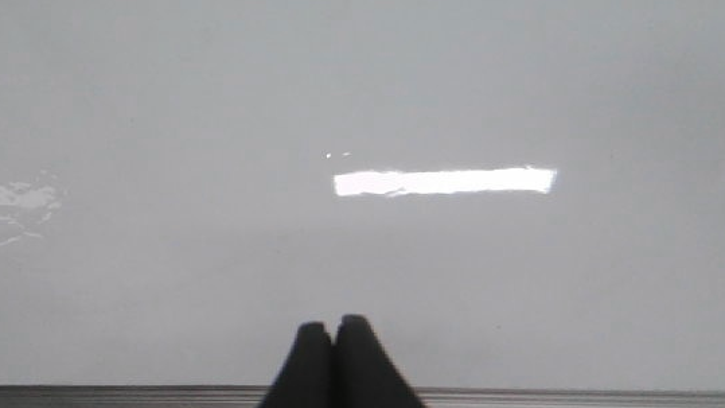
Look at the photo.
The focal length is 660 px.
Prompt: Along the approach direction, how far must the gripper still advance to reach the whiteboard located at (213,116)?
Response: 26.8cm

Prompt: How far do I shift left or right to line up with the whiteboard?
Response: left by 6.7cm

